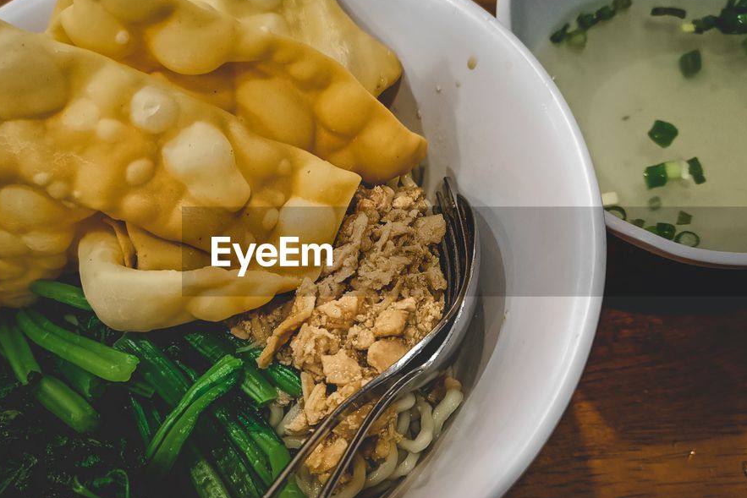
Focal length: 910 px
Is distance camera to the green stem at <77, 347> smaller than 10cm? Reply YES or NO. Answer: NO
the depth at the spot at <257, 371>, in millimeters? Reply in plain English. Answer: In camera coordinates, the spot at <257, 371> has a depth of 228mm.
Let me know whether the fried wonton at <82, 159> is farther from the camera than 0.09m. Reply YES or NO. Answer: YES
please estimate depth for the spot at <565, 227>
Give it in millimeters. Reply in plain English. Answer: The spot at <565, 227> has a depth from the camera of 204mm.
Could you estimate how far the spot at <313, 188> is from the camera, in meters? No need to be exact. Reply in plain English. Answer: The spot at <313, 188> lies at roughly 0.23m from the camera.
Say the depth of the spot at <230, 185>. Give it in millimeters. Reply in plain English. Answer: The spot at <230, 185> is at a depth of 213mm.
